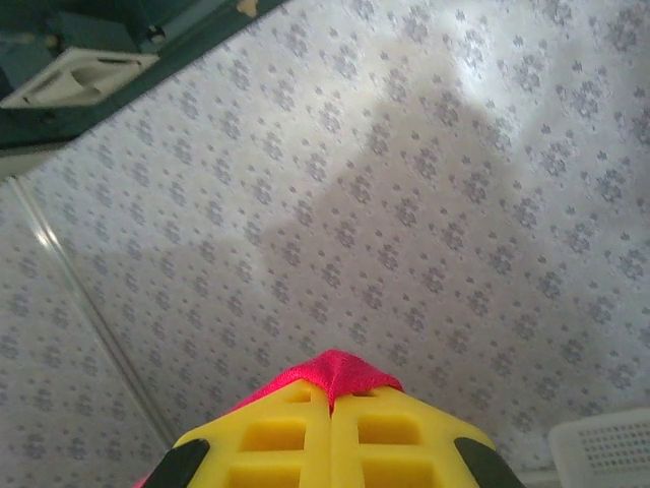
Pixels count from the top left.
What's the straight distance from point (538, 49) over to point (454, 105)?
1. 0.128 metres 2. 0.213 metres 3. 0.076 metres
=> 1. 0.128 metres
Where along the depth axis is point (454, 105), counting from the camera?
1. 0.594 metres 2. 0.340 metres
=> 1. 0.594 metres
what is distance of point (90, 177) to the camera
1. 1.270 metres 2. 0.831 metres
=> 2. 0.831 metres
